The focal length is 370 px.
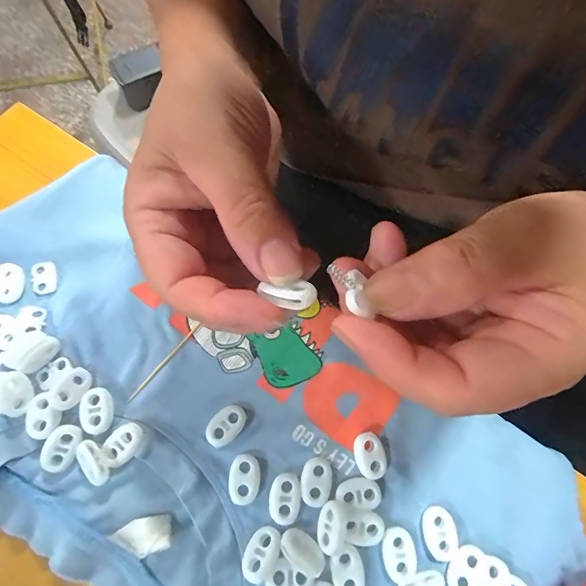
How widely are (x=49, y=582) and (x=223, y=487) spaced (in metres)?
0.086

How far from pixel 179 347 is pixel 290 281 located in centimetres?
10.4

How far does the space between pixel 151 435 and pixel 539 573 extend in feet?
0.650

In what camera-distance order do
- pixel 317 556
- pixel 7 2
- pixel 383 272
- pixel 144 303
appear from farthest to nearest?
pixel 7 2
pixel 144 303
pixel 317 556
pixel 383 272

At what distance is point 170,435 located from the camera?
0.189 meters

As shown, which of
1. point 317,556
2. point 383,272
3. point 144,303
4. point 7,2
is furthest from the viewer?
point 7,2

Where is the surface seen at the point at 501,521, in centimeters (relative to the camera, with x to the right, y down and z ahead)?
(10.5, 11.5, 18.6)

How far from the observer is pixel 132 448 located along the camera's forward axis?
0.600ft

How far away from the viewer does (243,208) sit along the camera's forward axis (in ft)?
0.424

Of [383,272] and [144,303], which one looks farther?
[144,303]

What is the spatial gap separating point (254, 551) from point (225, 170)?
16.7 centimetres

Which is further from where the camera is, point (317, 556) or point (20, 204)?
point (20, 204)

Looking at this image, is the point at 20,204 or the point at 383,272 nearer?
the point at 383,272

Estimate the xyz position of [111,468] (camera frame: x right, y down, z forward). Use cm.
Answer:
(-8.9, 8.6, 18.1)

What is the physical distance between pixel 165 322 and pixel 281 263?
108 mm

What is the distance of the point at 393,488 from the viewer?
18.7cm

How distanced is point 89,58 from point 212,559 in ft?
3.912

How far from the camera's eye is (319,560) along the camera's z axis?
17.0 cm

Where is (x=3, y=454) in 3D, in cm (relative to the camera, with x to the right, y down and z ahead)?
(-14.0, 7.8, 18.0)

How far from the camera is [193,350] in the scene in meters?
0.207

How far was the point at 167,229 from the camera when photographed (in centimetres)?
13.9

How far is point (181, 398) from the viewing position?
7.77 inches

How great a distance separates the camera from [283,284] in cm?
13.1
